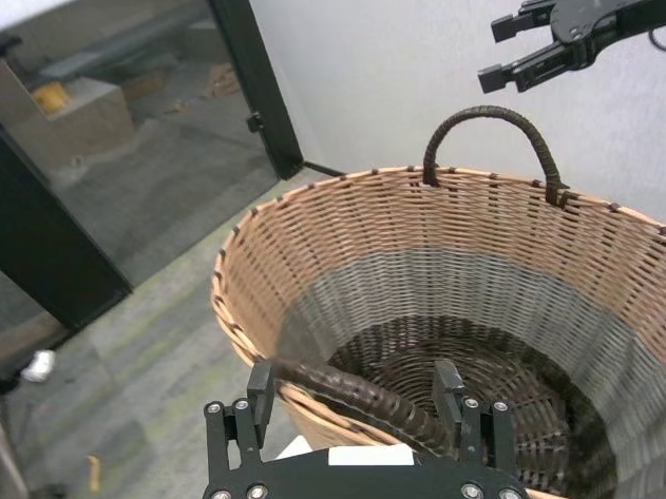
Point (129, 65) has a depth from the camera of 152 cm.
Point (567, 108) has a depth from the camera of 106 cm.
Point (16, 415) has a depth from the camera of 148 cm.
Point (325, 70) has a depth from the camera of 162 cm.
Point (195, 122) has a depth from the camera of 178 cm.
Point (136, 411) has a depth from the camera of 136 cm.
